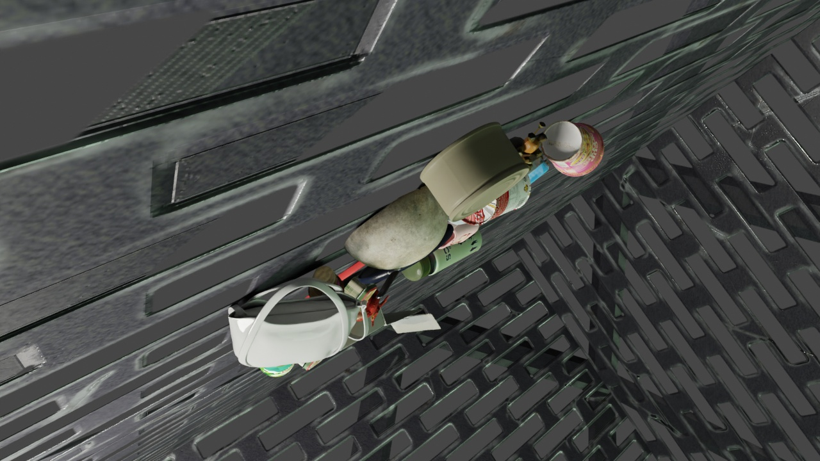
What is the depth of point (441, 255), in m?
1.331
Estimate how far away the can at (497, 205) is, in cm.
94.9
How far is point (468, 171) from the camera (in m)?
0.745
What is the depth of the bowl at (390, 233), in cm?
89.3
